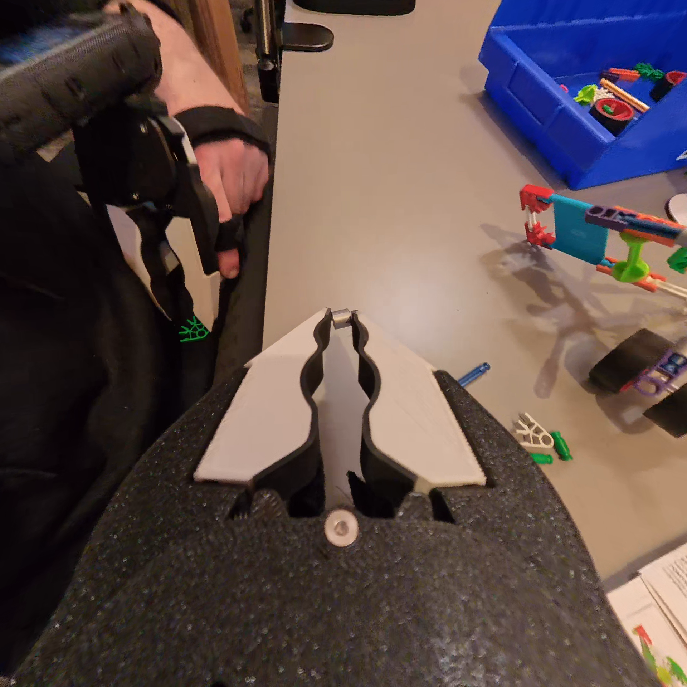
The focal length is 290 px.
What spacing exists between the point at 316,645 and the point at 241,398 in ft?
0.188

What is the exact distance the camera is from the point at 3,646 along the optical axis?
0.180m

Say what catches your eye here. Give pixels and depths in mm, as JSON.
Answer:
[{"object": "small grey spacer", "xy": [341, 318], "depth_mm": 147}]

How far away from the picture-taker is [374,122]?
12.54 inches

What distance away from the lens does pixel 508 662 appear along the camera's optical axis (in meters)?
0.038

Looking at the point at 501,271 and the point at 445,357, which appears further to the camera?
the point at 501,271

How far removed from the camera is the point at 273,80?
40.7cm

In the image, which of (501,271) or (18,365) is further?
(501,271)

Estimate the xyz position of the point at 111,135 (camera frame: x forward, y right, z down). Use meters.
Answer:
(0.171, -0.138, -0.124)

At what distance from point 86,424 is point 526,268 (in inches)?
13.39

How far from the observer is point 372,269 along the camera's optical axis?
0.238m

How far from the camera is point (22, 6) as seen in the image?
117 millimetres

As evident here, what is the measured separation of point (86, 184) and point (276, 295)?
147mm

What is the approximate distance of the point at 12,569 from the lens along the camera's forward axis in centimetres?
14.7

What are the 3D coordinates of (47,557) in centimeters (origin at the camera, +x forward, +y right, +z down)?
(16.0, -16.4, 11.9)

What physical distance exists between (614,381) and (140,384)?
0.315 m

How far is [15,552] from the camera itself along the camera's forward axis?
0.476 ft

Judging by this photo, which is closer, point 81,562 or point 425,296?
point 81,562
